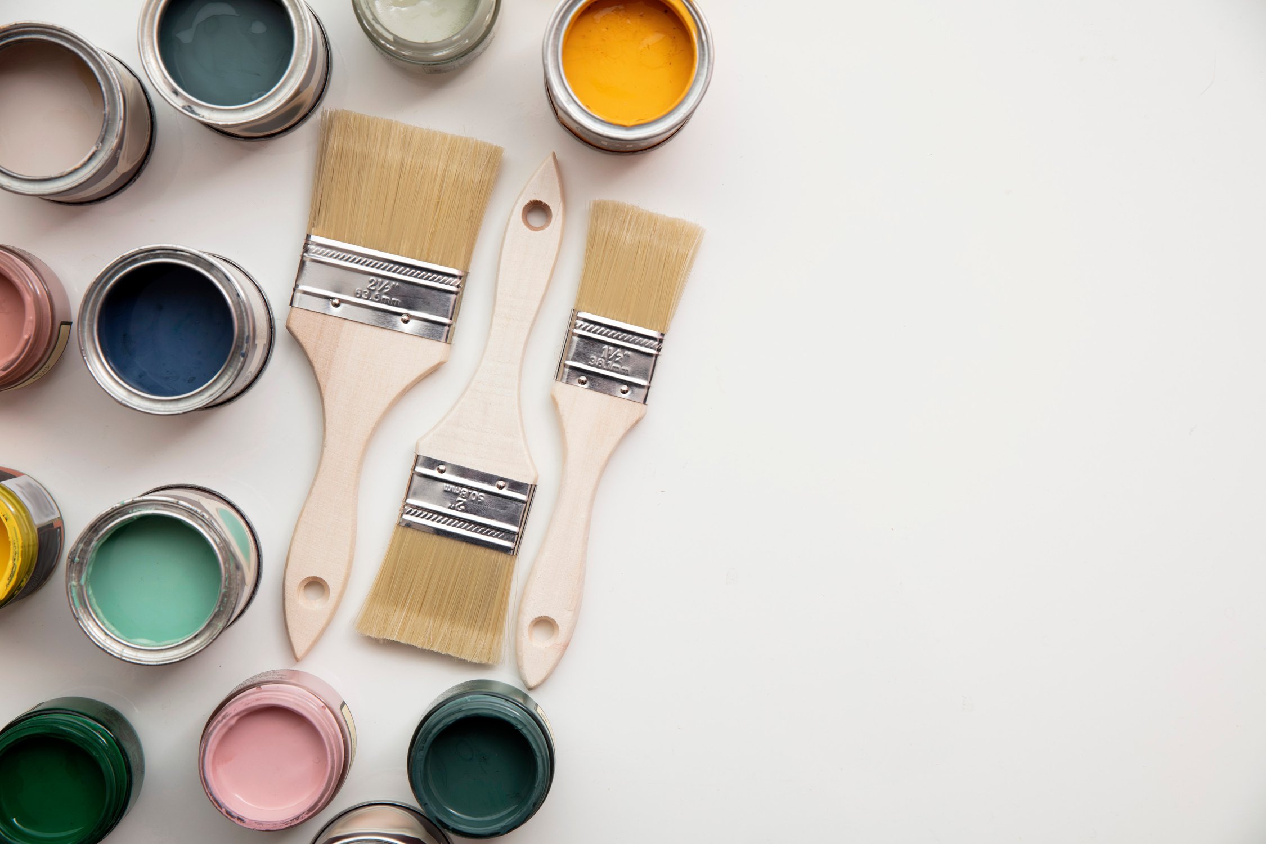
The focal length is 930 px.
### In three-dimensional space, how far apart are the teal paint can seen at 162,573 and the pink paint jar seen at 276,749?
0.075 metres.

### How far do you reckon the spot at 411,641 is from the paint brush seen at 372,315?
0.124 metres.

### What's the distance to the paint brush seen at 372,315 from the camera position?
0.346 metres.

